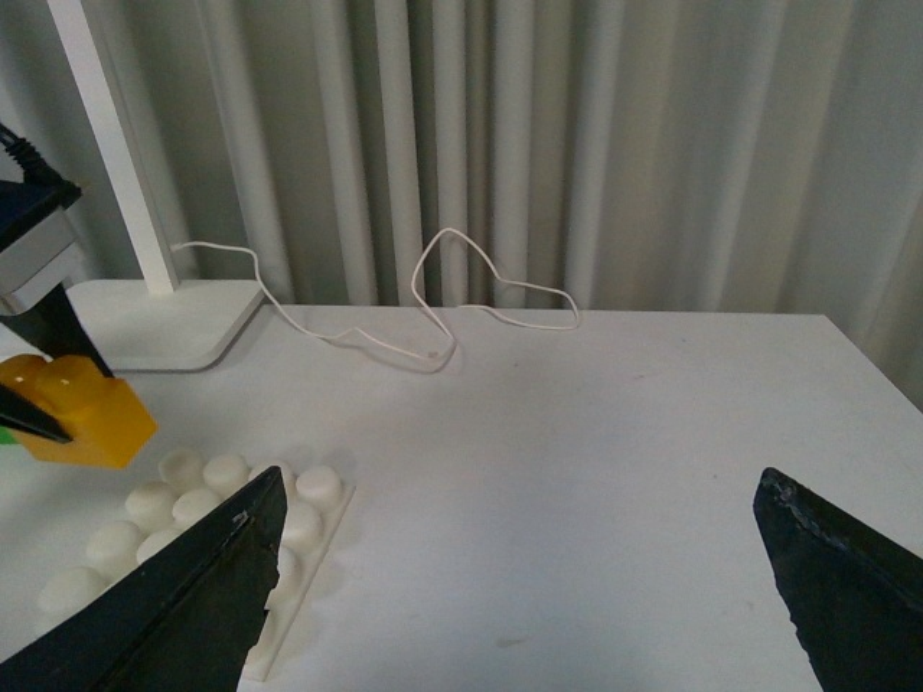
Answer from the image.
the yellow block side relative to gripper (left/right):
left
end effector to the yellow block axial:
0.148 metres
